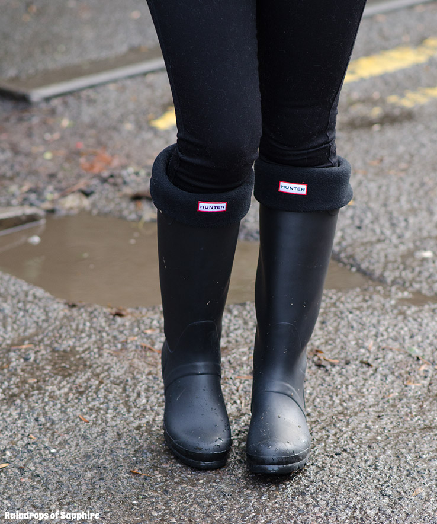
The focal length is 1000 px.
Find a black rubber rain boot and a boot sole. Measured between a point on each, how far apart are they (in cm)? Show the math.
Black rubber rain boot: pixel (195, 309), depth ≈ 145.1 cm
Boot sole: pixel (197, 461), depth ≈ 144.0 cm
Offset across the image ≈ 21.7 cm
Depth offset = 145.1 − 144.0 = 1.1 cm
Straight-line distance = √(offset across the image² + depth offset²) = √(21.7² + 1.1²) = 21.7 cm
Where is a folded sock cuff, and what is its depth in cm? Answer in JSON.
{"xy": [196, 202], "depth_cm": 137.6}
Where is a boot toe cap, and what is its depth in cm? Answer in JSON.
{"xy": [278, 436], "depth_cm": 141.6}
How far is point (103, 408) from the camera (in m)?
1.607
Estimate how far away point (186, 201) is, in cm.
137.6
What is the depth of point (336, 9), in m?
1.294
